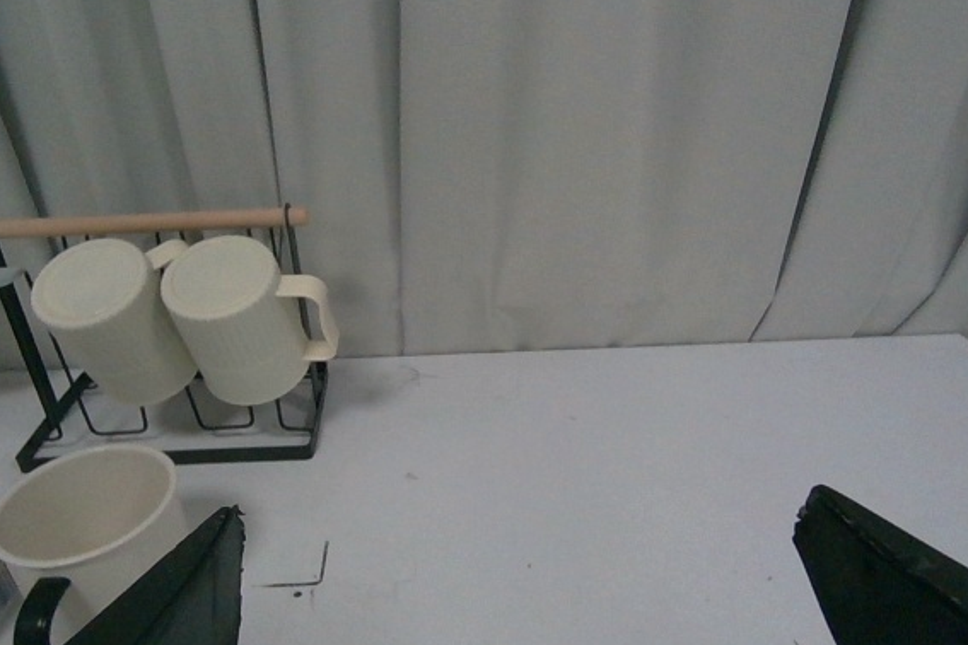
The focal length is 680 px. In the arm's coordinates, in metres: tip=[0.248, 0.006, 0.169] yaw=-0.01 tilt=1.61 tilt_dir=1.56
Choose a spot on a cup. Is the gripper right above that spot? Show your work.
Cup: pixel (84, 522)
Going straight down, the gripper lands: below the picture
Offset right in the picture ≈ -0.228 m
Offset up in the picture ≈ 0.237 m
Picture right, in the arm's axes = (cos(yaw), sin(yaw)) = (cos(-0.01), sin(-0.01)) = (1.000, -0.010)
Picture up, in the arm's axes = (-sin(yaw), cos(yaw)) = (0.010, 1.000)
Move = offset right × picture right + offset up × picture up = -0.228 × (1.000, -0.010) + 0.237 × (0.010, 1.000) = (-0.226, 0.239) m
Goal = tip + move = (0.248, 0.006) + (-0.226, 0.239) = (0.022, 0.245) m
Distance to move = √((-0.226)² + 0.239²) = 0.329 m
Lined up (within 0.02 m)? 0.329 ≥ 0.02, so no
